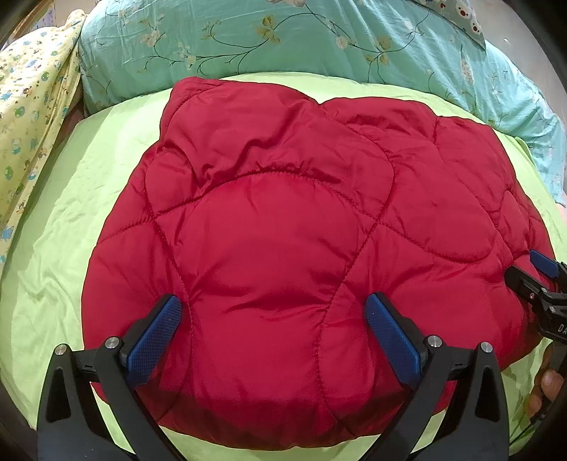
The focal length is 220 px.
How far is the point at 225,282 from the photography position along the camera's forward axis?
4.00 inches

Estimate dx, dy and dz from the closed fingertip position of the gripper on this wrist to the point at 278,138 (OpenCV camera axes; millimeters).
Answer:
(4, -100, 12)

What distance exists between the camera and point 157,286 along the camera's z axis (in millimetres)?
103

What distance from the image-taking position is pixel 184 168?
0.443 ft

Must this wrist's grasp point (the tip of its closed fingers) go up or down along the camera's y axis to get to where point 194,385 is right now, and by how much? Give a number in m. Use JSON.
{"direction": "down", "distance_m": 0.040}

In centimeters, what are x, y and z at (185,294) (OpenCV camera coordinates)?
(-4.6, 3.2, 10.4)

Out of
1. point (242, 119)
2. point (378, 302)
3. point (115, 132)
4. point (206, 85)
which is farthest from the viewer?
point (115, 132)

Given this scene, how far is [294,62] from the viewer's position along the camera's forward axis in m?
0.37

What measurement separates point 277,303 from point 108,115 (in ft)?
1.94

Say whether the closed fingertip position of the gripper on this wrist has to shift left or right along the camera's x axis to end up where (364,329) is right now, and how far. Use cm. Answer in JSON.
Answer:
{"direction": "right", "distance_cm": 4.6}

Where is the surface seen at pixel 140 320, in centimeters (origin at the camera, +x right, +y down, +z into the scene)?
(-5.8, 3.8, 7.6)

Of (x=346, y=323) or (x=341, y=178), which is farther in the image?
(x=341, y=178)

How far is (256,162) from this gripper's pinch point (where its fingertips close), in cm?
8.0

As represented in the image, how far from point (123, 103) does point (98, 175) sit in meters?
0.27

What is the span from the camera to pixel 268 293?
0.10 meters

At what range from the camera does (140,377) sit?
0.06m

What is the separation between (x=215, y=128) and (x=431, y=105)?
0.52 meters

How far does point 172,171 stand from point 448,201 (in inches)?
7.38

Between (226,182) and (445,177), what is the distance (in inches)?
6.21

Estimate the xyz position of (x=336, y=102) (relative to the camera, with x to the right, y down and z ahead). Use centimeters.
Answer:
(6.5, -13.6, 19.3)

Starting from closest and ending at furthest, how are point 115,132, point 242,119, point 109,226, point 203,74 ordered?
point 109,226, point 242,119, point 115,132, point 203,74

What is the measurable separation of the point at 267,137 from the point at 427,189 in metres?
0.12

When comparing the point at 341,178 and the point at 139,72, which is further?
the point at 139,72

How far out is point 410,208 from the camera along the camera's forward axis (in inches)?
4.41

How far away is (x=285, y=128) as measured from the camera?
14.7 cm

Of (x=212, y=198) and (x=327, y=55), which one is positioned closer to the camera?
(x=212, y=198)

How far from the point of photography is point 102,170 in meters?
0.28
